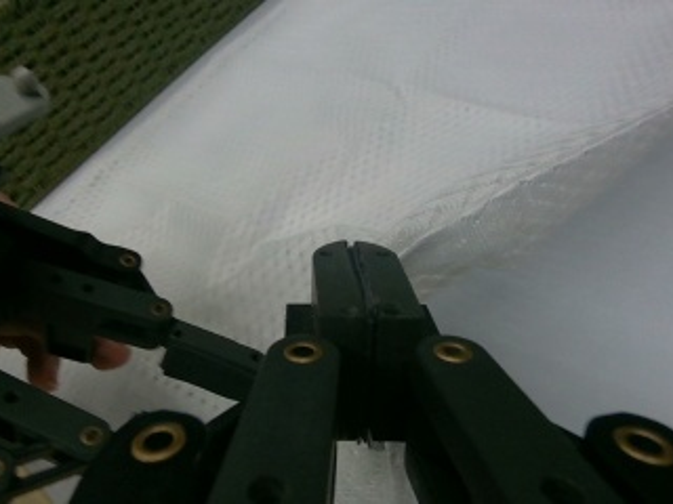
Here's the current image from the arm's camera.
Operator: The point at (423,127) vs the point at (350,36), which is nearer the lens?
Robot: The point at (423,127)
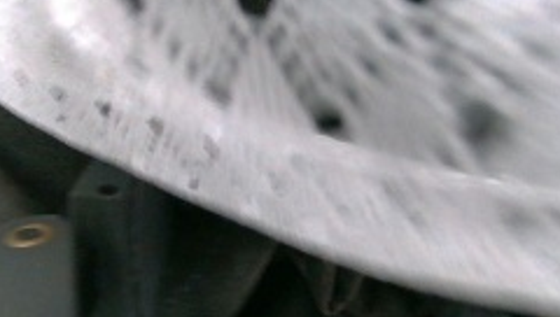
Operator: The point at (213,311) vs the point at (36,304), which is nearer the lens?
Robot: The point at (36,304)
